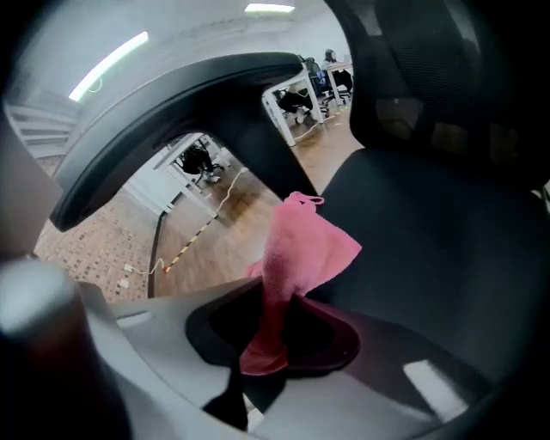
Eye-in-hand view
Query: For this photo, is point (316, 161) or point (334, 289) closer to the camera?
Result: point (334, 289)
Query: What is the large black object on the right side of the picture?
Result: An office chair
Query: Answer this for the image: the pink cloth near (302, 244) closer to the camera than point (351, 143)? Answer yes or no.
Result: yes
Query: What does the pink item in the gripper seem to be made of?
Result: It seems to be made of soft fabric.
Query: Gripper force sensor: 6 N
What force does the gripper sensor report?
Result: 6 N
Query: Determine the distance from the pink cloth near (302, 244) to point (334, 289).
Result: approximately 5 centimetres
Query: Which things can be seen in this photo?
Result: A pink cloth, a gripper, a black office chair, white desks, ceiling lights, a cable and a striped strip on the floor are in view.
